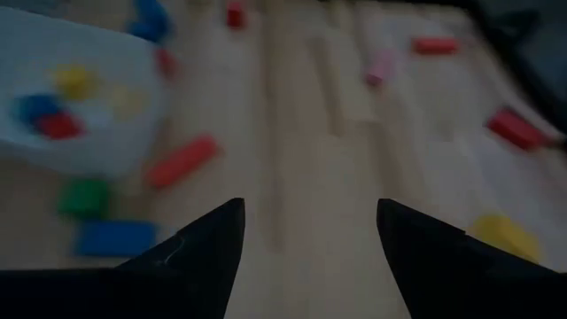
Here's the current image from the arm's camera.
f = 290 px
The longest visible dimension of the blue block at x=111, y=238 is 6.4 centimeters.
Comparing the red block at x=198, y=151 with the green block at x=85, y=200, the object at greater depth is the red block.
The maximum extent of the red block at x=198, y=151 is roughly 7.8 centimeters.
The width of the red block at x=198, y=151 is 2.6 centimeters.
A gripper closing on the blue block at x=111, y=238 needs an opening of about 3.1 centimeters.
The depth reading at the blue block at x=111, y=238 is 24.9 centimeters.
